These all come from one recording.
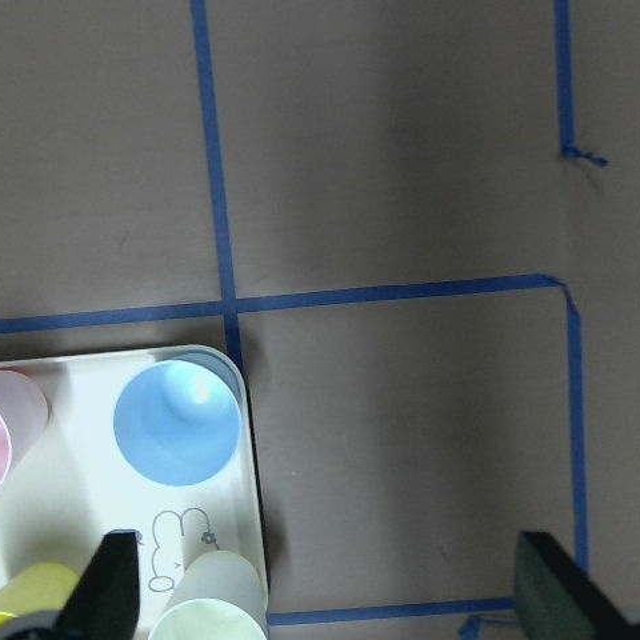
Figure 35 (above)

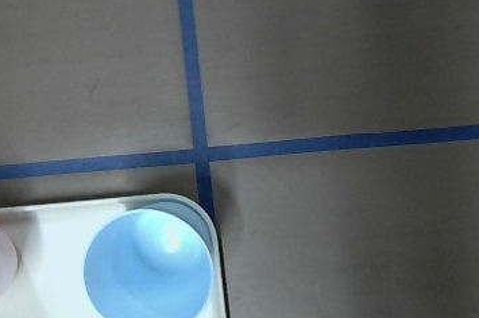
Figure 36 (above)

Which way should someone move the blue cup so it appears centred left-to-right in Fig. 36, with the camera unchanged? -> Right.
